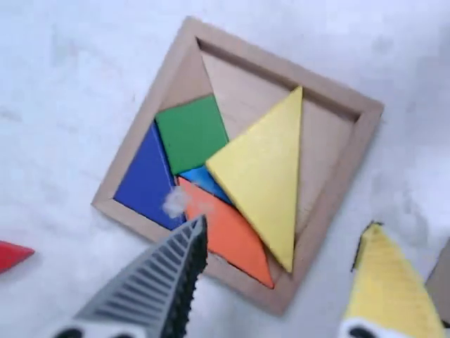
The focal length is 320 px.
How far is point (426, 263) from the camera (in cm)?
15.8
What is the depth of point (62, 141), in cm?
16.5
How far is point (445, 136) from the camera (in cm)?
15.8
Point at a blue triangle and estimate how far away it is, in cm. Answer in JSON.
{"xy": [145, 179], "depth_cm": 16.7}
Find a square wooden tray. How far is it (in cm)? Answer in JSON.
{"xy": [365, 134], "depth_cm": 15.9}
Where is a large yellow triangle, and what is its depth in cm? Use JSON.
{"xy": [263, 177], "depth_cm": 16.0}
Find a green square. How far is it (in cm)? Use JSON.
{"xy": [192, 132], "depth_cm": 16.5}
